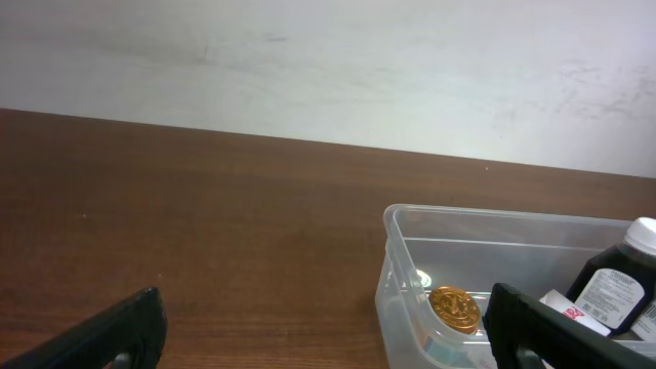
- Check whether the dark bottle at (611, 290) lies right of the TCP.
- Yes
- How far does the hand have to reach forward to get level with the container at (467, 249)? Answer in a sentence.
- The container at (467, 249) lies ahead of the gripper tips, along the gripper axis, by 17.5 cm.
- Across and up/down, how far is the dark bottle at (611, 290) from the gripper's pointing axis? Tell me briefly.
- Shift 25.7 cm to the right and 14.6 cm down.
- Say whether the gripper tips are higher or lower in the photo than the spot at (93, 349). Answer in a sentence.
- In the photo, the gripper tips appear higher than the spot at (93, 349).
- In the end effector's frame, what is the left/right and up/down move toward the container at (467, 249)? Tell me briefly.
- Go 12.7 cm to the right and 11.4 cm down.
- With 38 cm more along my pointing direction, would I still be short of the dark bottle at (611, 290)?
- No
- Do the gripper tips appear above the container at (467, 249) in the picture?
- No.
